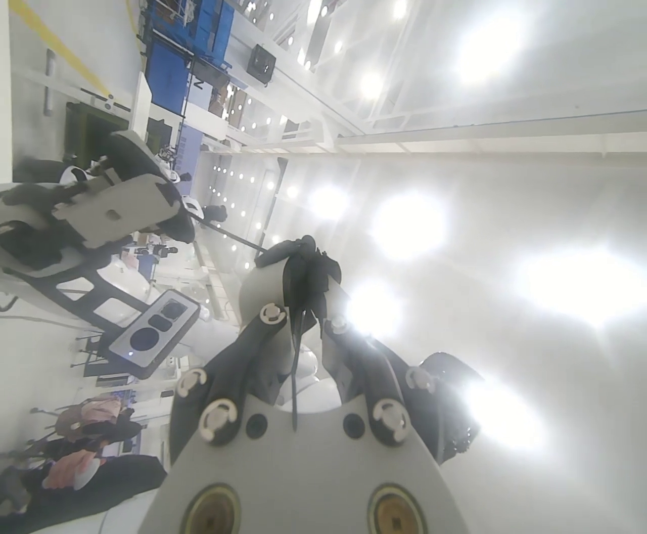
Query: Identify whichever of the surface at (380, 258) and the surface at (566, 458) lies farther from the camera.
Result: The surface at (380, 258)
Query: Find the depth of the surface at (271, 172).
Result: 6.56 m
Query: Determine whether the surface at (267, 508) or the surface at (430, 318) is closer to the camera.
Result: The surface at (267, 508)
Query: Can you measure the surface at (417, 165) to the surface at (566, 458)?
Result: 4.42 m
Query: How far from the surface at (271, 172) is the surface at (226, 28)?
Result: 2.96 m
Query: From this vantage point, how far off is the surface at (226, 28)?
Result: 4.11 m
